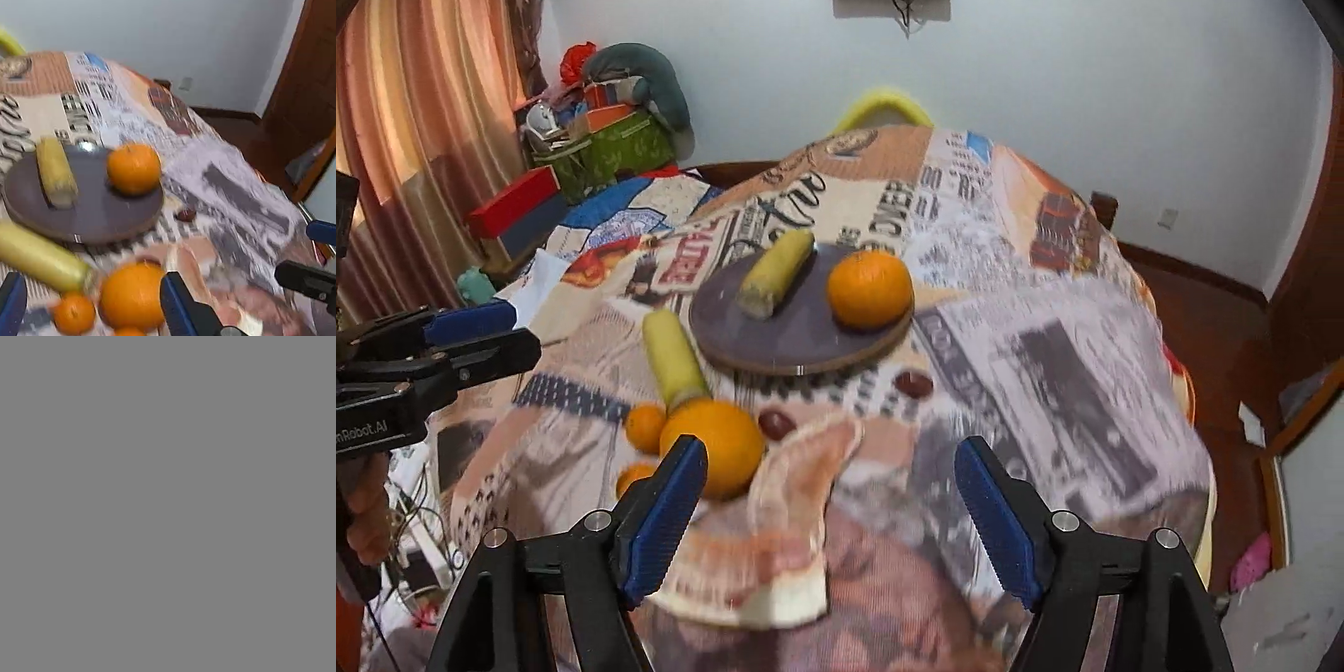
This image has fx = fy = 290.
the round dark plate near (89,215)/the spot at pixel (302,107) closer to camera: the round dark plate near (89,215)
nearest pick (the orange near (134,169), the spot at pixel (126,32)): the orange near (134,169)
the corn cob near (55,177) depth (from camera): 29.7 centimetres
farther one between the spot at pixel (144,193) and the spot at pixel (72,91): the spot at pixel (72,91)
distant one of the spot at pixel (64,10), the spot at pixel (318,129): the spot at pixel (318,129)
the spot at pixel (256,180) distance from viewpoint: 51.6 centimetres
